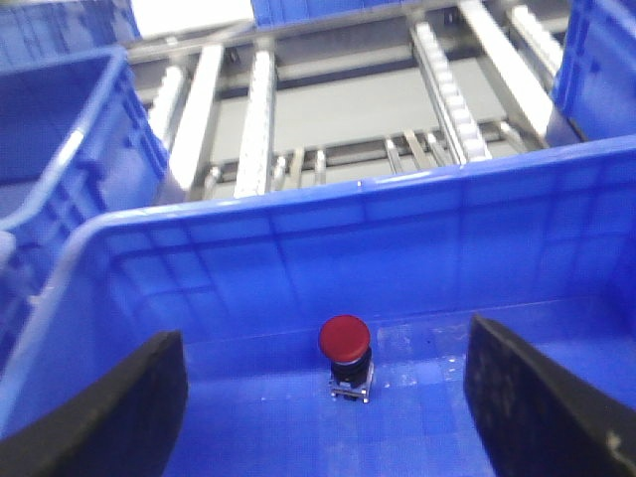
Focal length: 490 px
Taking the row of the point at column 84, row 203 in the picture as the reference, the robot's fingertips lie below it.
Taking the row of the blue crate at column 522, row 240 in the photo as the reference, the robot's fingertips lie below it.
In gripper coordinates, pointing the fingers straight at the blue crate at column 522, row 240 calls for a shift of 16 cm to the right and 7 cm down.
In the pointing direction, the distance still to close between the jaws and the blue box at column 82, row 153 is 37 cm.
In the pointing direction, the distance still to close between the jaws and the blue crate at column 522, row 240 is 26 cm.
